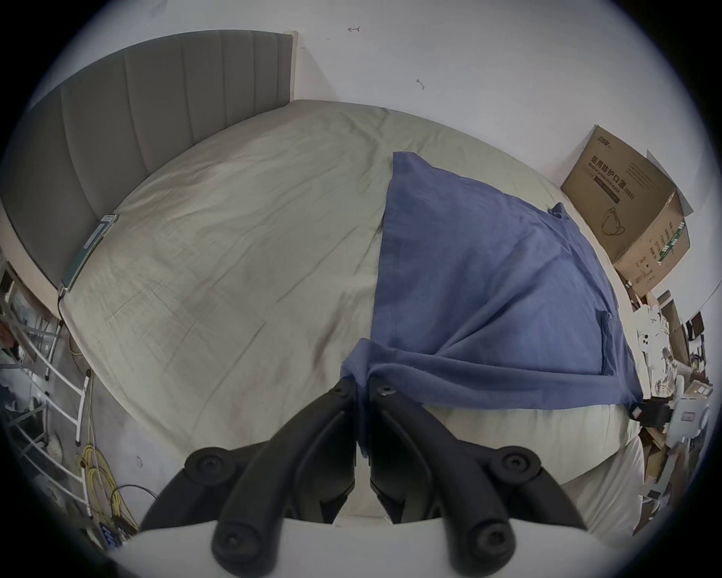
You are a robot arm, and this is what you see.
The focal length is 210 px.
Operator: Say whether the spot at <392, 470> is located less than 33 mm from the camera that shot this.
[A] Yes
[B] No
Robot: B
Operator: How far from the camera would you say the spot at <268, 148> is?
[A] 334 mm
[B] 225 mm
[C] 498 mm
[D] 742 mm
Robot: A
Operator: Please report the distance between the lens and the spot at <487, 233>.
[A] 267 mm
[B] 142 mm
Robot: A
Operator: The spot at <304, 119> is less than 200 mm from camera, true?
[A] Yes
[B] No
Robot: B
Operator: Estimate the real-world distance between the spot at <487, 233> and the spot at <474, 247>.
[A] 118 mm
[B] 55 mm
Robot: B
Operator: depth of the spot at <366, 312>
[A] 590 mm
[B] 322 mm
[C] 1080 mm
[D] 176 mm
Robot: D
